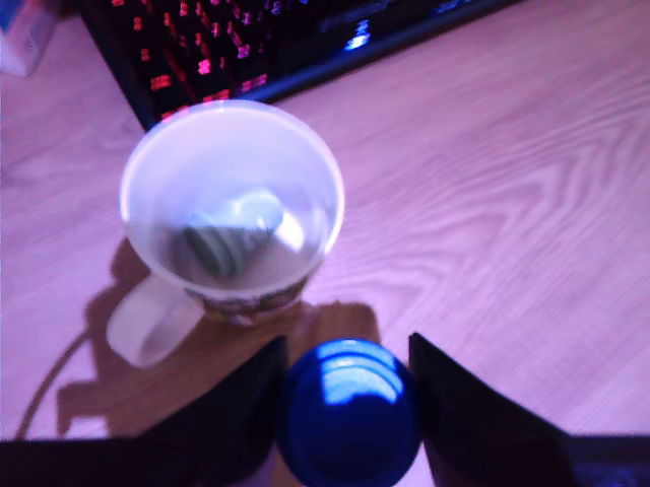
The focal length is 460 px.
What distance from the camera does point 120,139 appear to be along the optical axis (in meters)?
0.26

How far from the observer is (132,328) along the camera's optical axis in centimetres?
16.2

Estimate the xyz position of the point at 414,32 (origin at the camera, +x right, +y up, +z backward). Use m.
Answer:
(0.056, 0.138, -0.295)

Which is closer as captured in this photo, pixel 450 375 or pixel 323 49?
pixel 450 375

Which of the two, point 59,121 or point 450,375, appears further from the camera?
point 59,121

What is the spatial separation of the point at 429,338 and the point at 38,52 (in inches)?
11.12

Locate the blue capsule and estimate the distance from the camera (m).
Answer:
[348, 410], 0.102 m

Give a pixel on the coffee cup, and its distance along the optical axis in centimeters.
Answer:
(231, 209), 21.8 centimeters

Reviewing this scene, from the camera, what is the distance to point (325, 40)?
0.26 metres

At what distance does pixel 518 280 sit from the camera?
260mm

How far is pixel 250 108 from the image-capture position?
0.609 feet

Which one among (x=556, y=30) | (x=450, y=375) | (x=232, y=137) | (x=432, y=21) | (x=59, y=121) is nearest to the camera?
(x=450, y=375)

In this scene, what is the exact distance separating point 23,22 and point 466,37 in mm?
278

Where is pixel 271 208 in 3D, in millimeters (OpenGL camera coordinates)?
(-28, 19, -224)

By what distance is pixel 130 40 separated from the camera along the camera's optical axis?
0.24 meters

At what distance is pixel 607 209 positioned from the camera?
0.933 feet

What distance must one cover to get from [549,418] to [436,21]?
0.25m

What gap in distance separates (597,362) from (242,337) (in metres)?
0.19

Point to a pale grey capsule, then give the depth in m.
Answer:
[231,236], 0.211 m

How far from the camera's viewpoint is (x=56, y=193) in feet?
0.81
